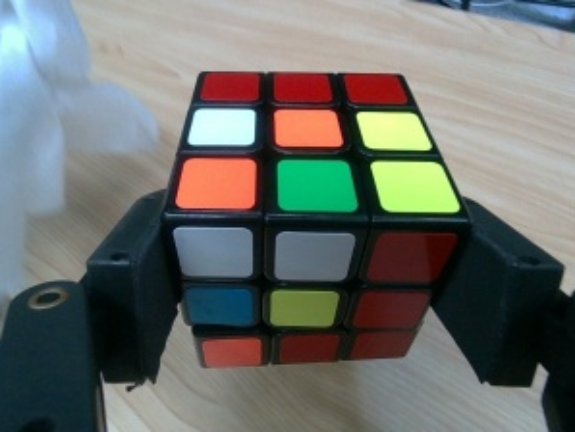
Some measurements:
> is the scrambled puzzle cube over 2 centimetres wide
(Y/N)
Y
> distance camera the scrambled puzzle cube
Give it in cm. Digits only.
7.4
